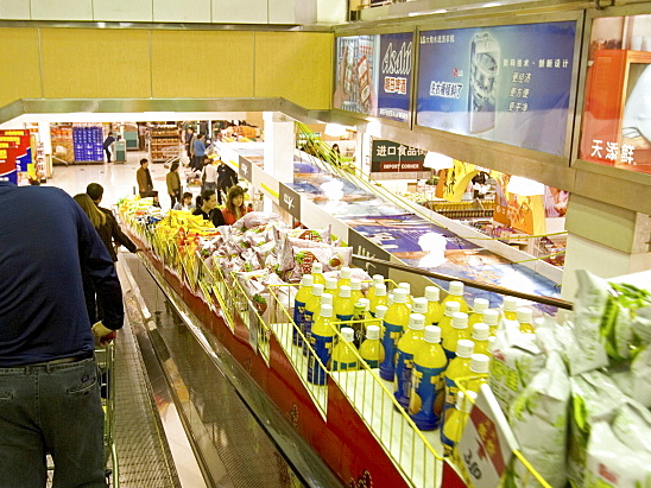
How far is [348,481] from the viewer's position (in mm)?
2947

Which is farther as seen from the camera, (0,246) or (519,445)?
(0,246)

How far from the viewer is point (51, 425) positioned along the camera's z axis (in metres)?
2.65

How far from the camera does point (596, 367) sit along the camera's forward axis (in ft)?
5.83

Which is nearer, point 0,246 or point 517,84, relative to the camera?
point 0,246

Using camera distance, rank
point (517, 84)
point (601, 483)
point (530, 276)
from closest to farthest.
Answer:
point (601, 483)
point (517, 84)
point (530, 276)

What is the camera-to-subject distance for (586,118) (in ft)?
15.6

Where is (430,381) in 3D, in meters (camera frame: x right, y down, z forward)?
(0.36, 0.48, 2.54)

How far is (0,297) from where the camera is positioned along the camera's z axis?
8.22ft

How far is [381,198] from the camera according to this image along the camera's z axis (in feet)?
34.6

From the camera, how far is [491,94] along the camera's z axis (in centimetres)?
591

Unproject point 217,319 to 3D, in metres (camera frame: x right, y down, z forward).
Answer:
(-0.81, 0.57, 5.41)

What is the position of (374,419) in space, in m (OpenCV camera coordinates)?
(0.18, 0.65, 2.70)

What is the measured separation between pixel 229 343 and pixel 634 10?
3.30 m

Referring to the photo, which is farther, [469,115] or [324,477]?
[469,115]

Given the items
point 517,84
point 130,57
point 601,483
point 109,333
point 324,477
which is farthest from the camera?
point 130,57

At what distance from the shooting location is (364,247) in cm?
795

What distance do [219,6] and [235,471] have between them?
22.3ft

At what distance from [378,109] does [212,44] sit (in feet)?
7.96

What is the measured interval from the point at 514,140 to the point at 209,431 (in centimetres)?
306

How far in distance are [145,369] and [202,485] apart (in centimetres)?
227

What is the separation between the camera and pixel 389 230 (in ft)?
28.0

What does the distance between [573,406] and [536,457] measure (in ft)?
0.49
